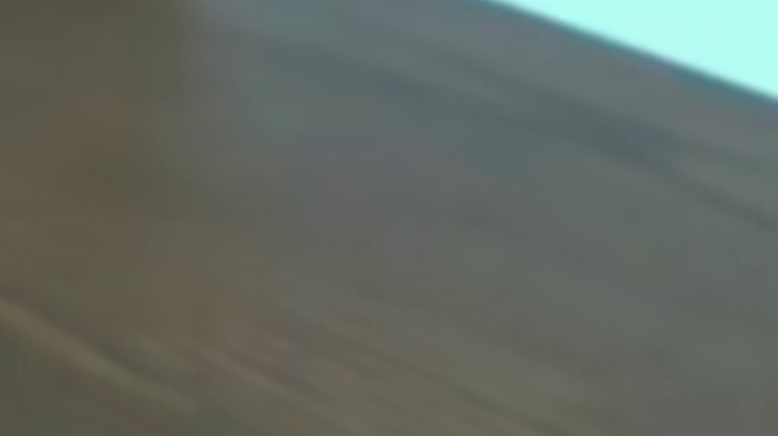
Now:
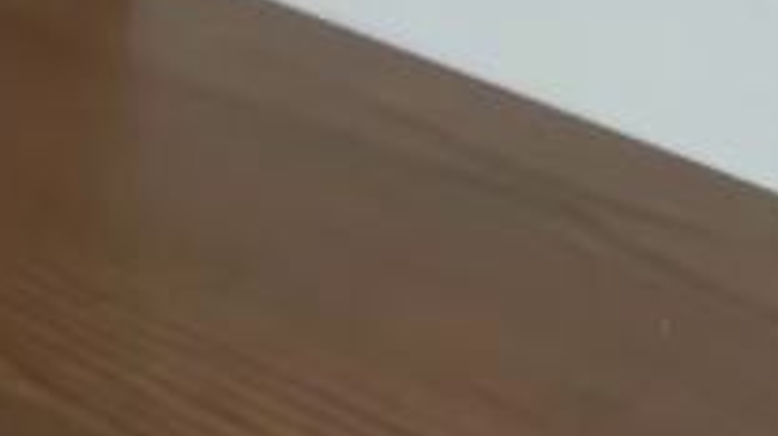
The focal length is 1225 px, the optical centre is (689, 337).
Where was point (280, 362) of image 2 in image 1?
[341, 324]
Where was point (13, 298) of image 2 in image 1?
[81, 271]
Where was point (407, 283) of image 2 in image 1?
[464, 236]
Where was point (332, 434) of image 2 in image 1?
[394, 396]
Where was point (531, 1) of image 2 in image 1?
out of view
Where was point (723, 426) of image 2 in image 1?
out of view
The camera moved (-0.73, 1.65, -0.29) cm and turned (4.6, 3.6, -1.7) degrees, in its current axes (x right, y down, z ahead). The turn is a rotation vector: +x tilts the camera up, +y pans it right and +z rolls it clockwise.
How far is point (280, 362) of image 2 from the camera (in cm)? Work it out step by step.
Match in image 1: (341, 324)
Lens distortion: small
Without the rotation = (341, 324) rotated by (-4.6, -3.6, 1.7) degrees = (254, 412)
Parallax in y = 412 - 362 = 50 px
Pixels from centre = 412 - 337 = 75 px
Depth = (focal length * move down - pixels from centre * move ahead) / parallax = (1225 * 1.65 - 75 * (-0.29)) / 50 = (2021.25 - (-21.75)) / 50 = 2043 / 50 = 40.9 cm
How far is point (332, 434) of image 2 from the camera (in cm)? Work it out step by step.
Match in image 1: (394, 396)
Lens distortion: small
Without the rotation = (394, 396) rotated by (-4.6, -3.6, 1.7) degrees = (306, 487)
Parallax in y = 487 - 434 = 53 px
Pixels from centre = 487 - 337 = 150 px
Depth = (focal length * move down - pixels from centre * move ahead) / parallax = (1225 * 1.65 - 150 * (-0.29)) / 53 = (2021.25 - (-43.5)) / 53 = 2064.75 / 53 = 39.0 cm
